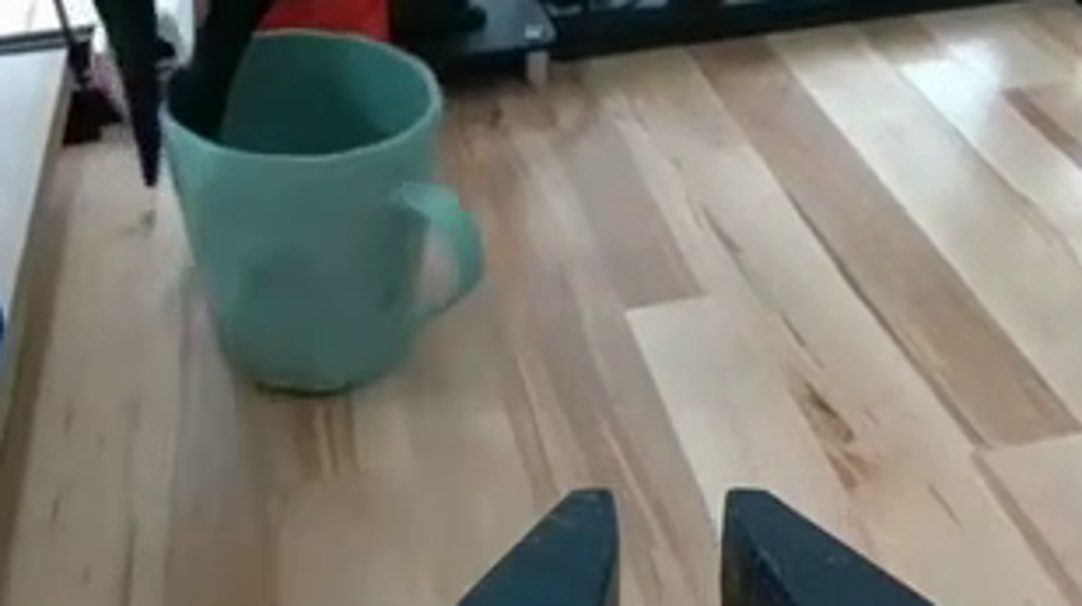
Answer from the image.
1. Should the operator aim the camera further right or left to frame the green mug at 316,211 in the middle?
Left
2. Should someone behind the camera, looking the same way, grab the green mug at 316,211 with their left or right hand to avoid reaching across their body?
Left
